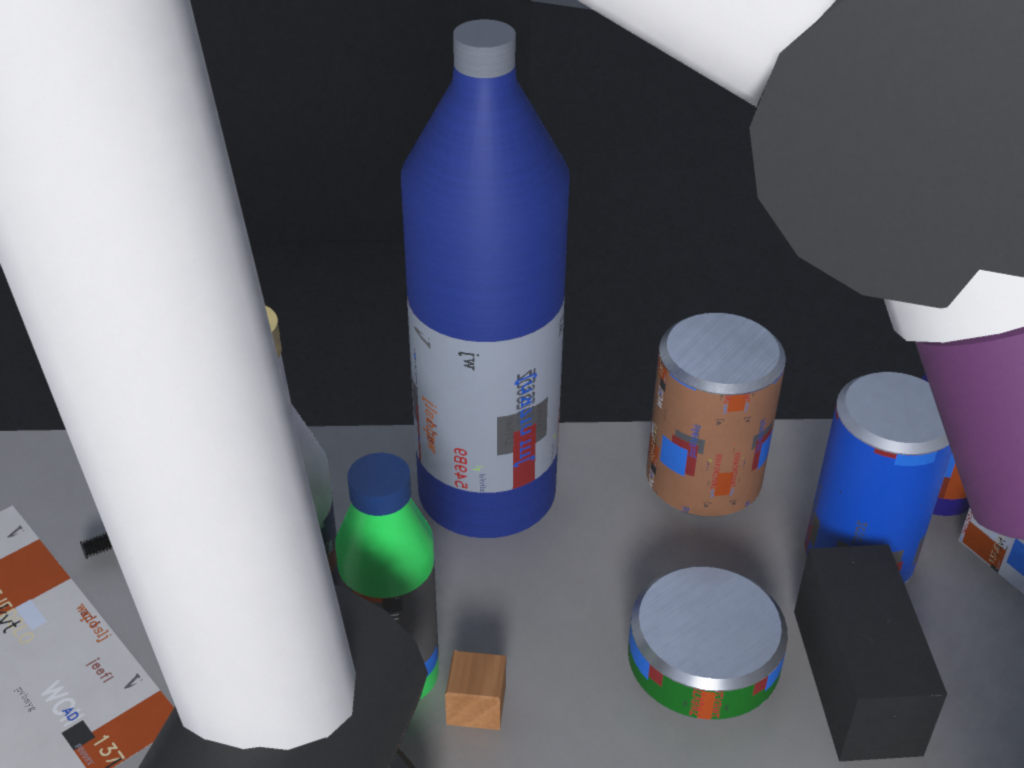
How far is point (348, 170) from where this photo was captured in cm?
226.7

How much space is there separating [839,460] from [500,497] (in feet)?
0.65

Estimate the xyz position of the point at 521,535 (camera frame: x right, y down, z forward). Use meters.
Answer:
(0.006, 0.093, 0.801)

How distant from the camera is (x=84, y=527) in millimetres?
803

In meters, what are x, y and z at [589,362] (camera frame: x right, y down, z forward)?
(0.126, -0.035, 2.117)

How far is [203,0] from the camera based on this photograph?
2.06 meters

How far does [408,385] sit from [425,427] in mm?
1313

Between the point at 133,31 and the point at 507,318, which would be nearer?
the point at 133,31

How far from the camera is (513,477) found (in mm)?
769

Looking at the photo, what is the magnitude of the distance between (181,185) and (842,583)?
462 mm

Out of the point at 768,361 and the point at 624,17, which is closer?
the point at 624,17

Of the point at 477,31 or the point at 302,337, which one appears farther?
the point at 302,337

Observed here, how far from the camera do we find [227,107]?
218.0cm

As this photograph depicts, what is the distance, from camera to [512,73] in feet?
2.08

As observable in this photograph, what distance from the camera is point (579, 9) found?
10.177ft

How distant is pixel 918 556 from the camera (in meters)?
0.77

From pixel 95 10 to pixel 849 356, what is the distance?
6.311ft
